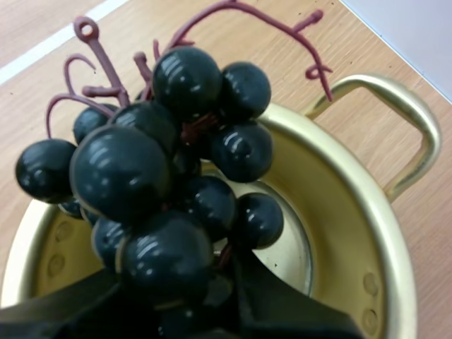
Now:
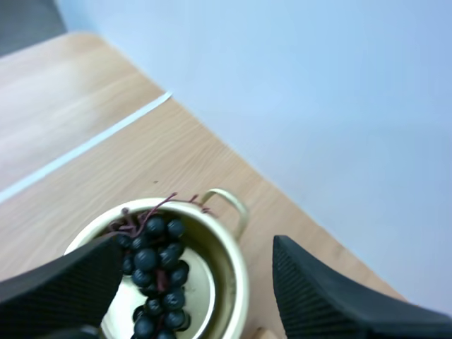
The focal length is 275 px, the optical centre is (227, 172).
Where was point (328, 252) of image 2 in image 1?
out of view
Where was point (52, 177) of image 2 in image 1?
[57, 57]
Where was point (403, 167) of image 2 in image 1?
out of view
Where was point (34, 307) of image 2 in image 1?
on the gripper
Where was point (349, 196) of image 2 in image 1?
out of view
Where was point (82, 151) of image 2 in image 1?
[101, 15]
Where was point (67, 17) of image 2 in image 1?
out of view
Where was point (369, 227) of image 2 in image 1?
out of view
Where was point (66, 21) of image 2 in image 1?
out of view
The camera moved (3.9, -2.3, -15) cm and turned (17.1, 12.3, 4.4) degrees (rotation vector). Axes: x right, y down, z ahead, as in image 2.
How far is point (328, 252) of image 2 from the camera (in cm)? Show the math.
In image 1: out of view, so can't triangulate
Depth ≈ 35.0 cm
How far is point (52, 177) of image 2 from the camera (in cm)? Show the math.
In image 1: (57, 57)
Lens distortion: small
Corrected for the turn = (57, 57) rotated by (-17.1, -12.3, -4.4) degrees = (-27, 150)
Shift in x = -27 − 52 = -79 px
Pixels from centre = -27 − 227 = -254 px
Depth = (focal length × move right − pixels from centre × move ahead) ÷ shift = (275 × 3.9 − (-254) × (-15)) ÷ (-79) = (1072.5 − 3810) ÷ (-79) = -2737.5 ÷ (-79) = 34.7 cm
